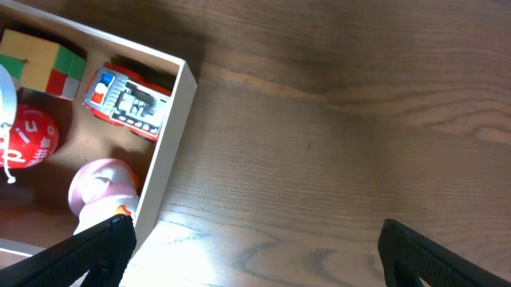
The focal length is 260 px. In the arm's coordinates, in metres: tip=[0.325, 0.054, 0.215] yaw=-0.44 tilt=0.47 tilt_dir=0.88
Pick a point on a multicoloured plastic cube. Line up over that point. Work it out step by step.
Multicoloured plastic cube: at (40, 62)
Spot straight below the gripper: (230, 176)
Gap right in the image ≈ -0.183 m
Gap up in the image ≈ 0.115 m
Image right, in the arm's axes = (cos(yaw), sin(yaw)) = (cos(-0.44), sin(-0.44)) = (0.905, -0.426)
Image up, in the arm's axes = (-sin(yaw), cos(yaw)) = (0.426, 0.905)
Move = gap right · image right + gap up · image up = -0.183 · (0.905, -0.426) + 0.115 · (0.426, 0.905) = (-0.117, 0.182) m
New position = tip + move = (0.325, 0.054) + (-0.117, 0.182) = (0.208, 0.236) m
Length of the move = √((-0.117)² + 0.182²) = 0.216 m
Already lined up (within 0.02 m)? 0.216 ≥ 0.02, so no
